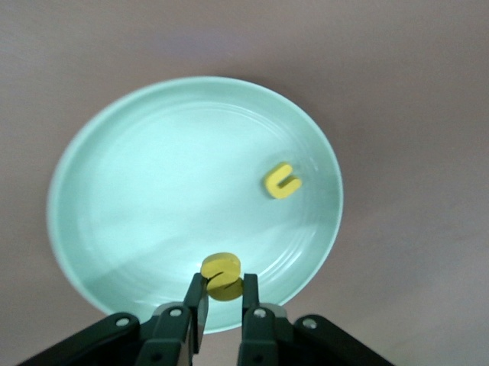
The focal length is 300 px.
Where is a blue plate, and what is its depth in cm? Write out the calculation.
Location: (157, 191)
Edge pixels: (47, 213), (340, 178)
Span in pixels = sqrt((340 - 47)^2 + (213 - 178)^2) = 295 px
Real span ≈ 19.0 cm
Depth = focal length * real span / span in pixels = 300 * 19.0 / 295 = 19.3 cm
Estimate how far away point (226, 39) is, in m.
0.184
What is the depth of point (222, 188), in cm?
22.0
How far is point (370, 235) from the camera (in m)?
0.274
